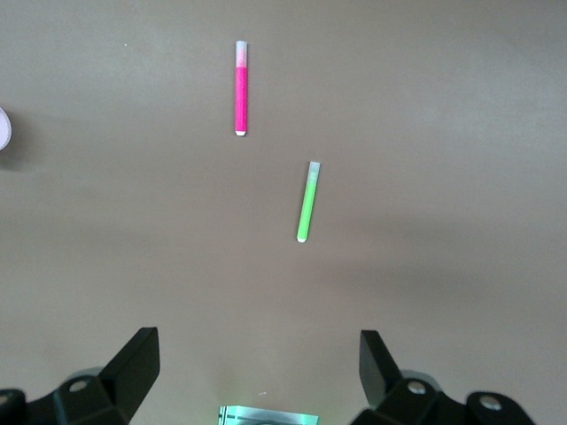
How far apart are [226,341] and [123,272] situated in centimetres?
22.0

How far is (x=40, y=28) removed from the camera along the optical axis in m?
0.498

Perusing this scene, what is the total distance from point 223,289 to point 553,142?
587mm

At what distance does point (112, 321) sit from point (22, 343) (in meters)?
0.178

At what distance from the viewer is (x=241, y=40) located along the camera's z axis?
0.500 metres

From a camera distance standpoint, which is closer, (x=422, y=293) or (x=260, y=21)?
(x=260, y=21)

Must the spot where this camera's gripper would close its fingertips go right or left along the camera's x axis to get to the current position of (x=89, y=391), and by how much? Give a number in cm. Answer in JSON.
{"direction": "left", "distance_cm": 4.9}

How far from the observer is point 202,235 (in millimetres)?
575

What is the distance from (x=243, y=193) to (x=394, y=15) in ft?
1.136

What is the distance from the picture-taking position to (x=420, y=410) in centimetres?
9.5

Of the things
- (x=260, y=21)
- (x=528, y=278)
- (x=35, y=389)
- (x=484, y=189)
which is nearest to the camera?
(x=260, y=21)

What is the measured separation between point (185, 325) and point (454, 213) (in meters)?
0.505

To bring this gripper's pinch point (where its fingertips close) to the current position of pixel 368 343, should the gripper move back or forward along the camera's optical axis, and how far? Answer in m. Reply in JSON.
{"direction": "back", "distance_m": 0.030}

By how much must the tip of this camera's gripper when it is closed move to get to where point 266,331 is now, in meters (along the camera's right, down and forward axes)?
(-0.025, 0.154, 0.456)

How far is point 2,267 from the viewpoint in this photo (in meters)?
0.591

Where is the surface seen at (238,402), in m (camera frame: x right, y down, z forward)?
(-0.091, 0.366, 0.660)

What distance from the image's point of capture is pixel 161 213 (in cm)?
56.6

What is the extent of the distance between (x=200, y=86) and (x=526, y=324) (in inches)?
27.33

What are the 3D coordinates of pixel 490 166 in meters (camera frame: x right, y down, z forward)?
(0.327, -0.077, 0.544)

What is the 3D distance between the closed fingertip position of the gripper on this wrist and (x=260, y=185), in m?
0.405

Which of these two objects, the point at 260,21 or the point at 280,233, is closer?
the point at 260,21

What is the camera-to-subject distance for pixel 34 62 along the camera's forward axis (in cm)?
50.9

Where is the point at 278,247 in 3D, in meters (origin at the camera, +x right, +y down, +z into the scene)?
(-0.012, 0.057, 0.580)

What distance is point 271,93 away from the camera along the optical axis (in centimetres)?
51.8

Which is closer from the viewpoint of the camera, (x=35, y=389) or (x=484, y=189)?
(x=484, y=189)

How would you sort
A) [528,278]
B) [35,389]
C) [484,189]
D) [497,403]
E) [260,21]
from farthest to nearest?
[35,389], [528,278], [484,189], [260,21], [497,403]

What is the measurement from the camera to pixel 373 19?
49.2 centimetres
